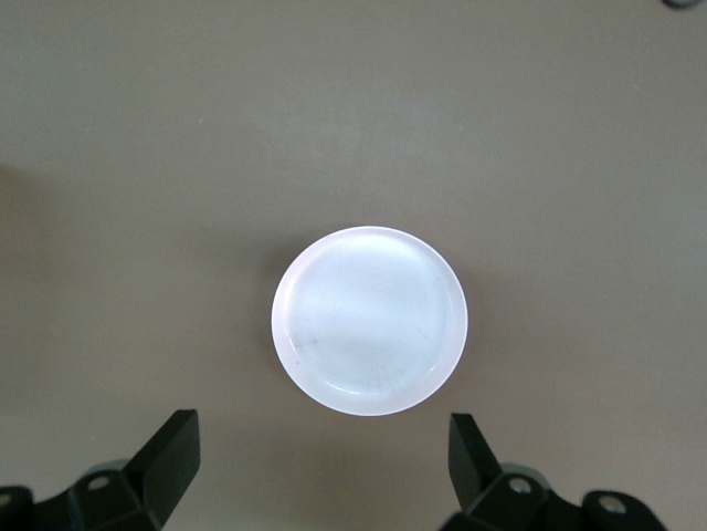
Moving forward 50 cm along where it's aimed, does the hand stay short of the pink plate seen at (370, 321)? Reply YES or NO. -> NO.
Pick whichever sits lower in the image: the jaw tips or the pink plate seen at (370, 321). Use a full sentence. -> In the image, the jaw tips appear lower than the pink plate seen at (370, 321).
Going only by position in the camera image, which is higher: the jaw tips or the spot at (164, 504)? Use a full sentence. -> In the camera image, the jaw tips appear higher than the spot at (164, 504).
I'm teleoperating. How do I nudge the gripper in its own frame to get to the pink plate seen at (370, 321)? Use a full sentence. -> Using the gripper's own axes, the move from the fingertips to the pink plate seen at (370, 321) is 2.7 cm right, 2.3 cm down and 25.6 cm forward.
